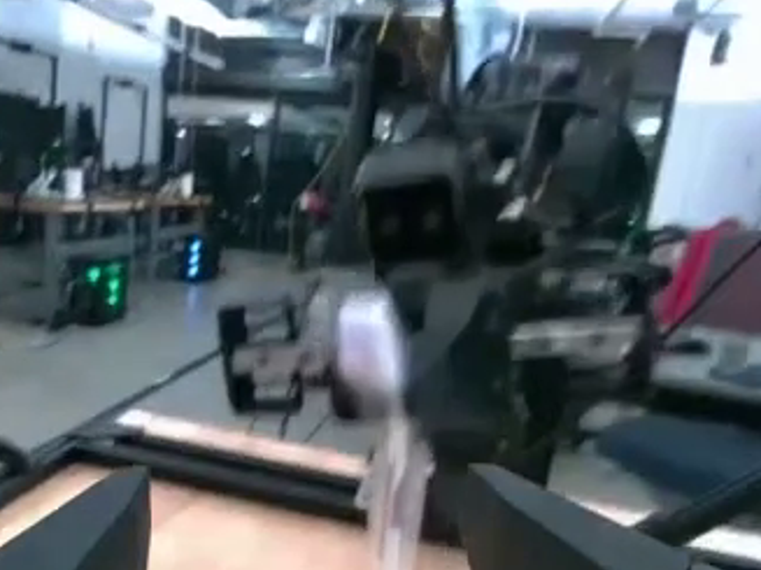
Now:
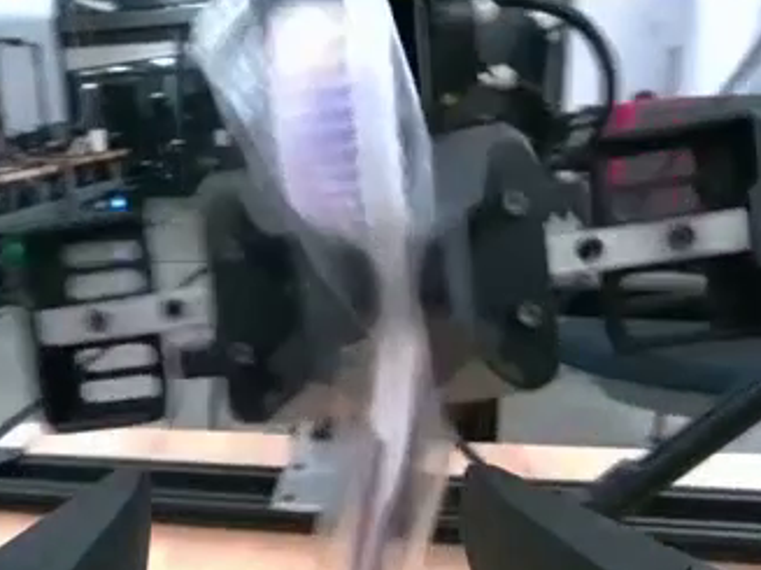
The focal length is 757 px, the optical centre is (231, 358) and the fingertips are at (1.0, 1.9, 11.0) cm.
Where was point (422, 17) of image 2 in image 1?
[533, 127]
